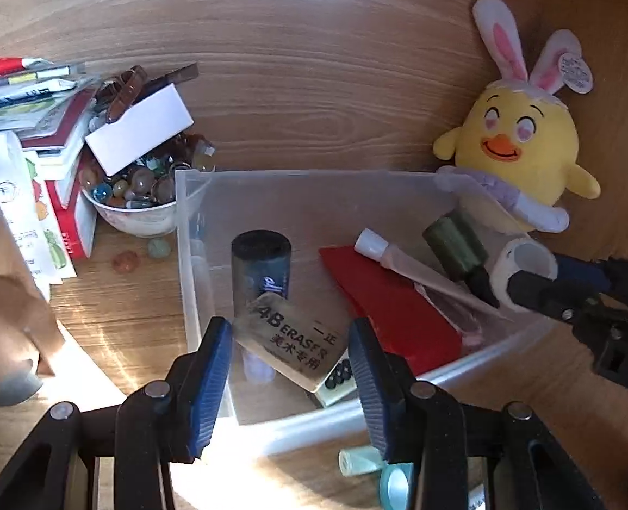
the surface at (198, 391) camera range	78 millimetres.
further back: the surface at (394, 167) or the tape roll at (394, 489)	The surface at (394, 167).
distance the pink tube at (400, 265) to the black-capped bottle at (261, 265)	157 millimetres.
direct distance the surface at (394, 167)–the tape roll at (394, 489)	362 millimetres.
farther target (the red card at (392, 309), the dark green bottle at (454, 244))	The dark green bottle.
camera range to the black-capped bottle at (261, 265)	133 millimetres.
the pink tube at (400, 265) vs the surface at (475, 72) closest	The pink tube at (400, 265).
